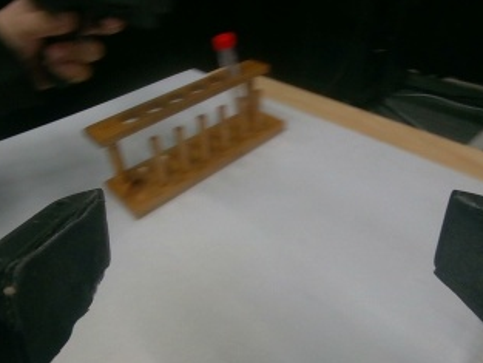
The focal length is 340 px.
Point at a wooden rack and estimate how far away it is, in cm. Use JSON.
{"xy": [145, 184], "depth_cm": 36.9}
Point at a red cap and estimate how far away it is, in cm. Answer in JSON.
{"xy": [224, 40], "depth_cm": 38.0}
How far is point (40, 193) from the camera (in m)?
0.390
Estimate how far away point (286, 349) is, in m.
0.240
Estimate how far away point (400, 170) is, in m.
0.387
